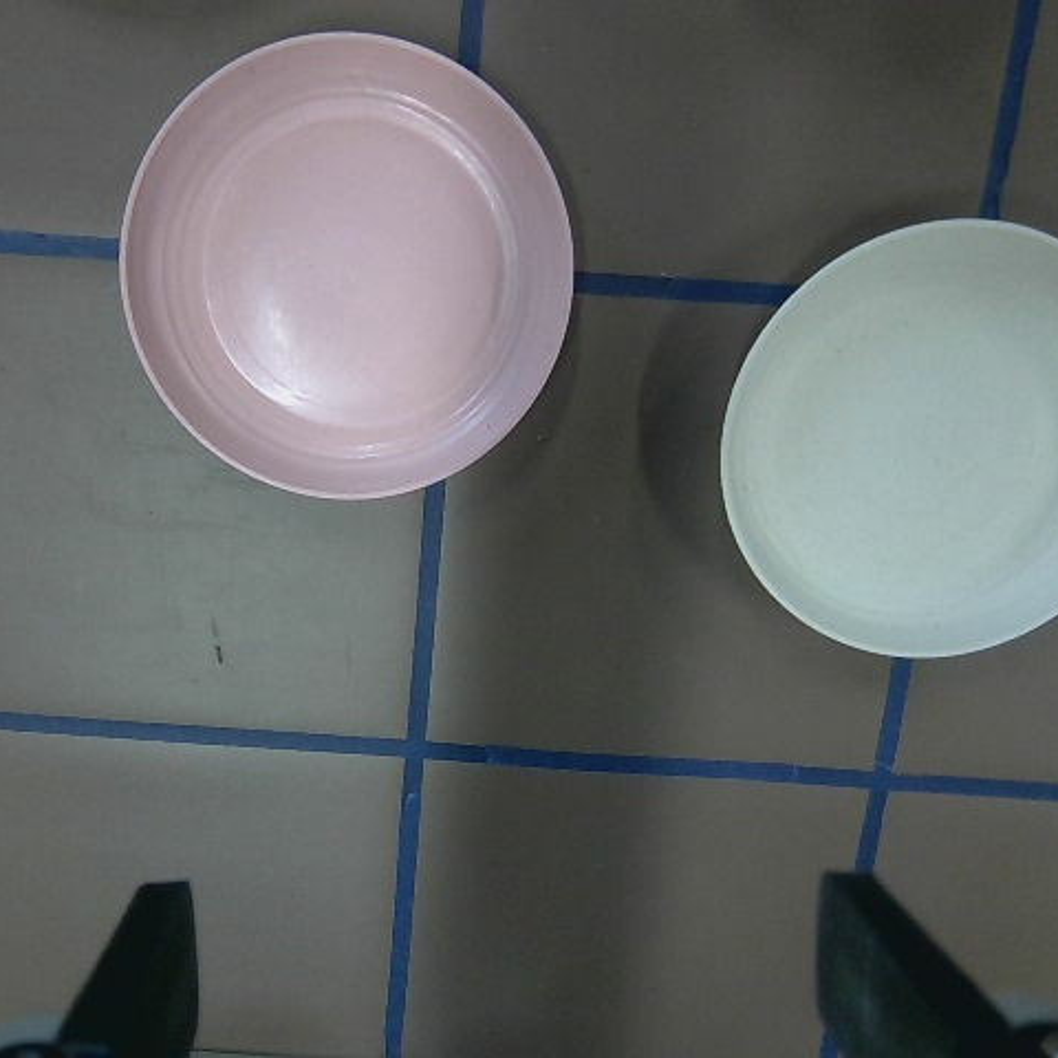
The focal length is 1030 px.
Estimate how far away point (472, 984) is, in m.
0.560
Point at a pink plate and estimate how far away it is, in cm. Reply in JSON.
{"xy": [349, 232], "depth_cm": 46.2}
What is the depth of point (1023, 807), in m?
0.524
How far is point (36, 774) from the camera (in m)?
0.529
